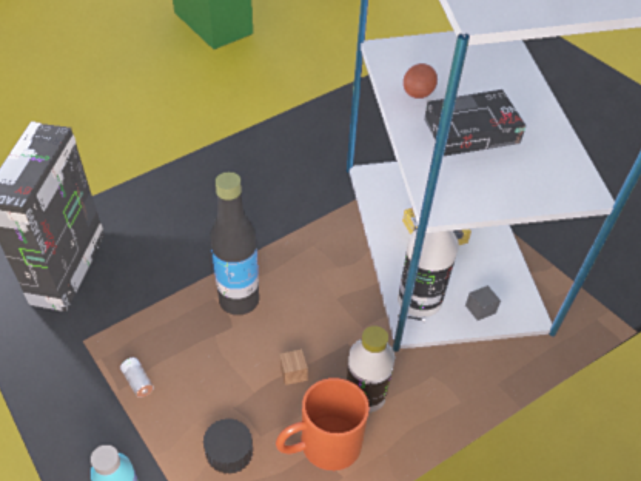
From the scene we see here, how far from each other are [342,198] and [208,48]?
6.178ft

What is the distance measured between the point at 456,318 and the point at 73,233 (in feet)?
1.829

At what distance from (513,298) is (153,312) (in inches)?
20.19

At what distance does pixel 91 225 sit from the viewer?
3.442 ft

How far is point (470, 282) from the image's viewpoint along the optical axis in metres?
1.046

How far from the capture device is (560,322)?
97.4cm

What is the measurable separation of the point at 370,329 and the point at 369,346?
0.076ft

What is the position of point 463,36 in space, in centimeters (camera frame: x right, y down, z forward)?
(11.6, -16.8, 63.2)

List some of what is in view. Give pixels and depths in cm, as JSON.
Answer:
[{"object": "block", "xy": [293, 367], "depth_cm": 91.0}, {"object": "battery", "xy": [136, 378], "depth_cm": 89.5}, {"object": "ball", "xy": [419, 80], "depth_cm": 92.2}, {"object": "box", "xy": [478, 122], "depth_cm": 87.7}]

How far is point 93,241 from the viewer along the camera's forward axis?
1061 millimetres

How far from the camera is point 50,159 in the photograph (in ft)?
2.952

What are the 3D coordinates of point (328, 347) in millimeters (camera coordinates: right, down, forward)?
(12, 148, 971)

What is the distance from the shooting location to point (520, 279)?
41.42 inches

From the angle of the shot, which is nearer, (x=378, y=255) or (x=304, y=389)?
(x=304, y=389)

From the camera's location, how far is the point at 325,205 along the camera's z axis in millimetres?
1159

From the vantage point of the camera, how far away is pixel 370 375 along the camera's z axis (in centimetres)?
83.8
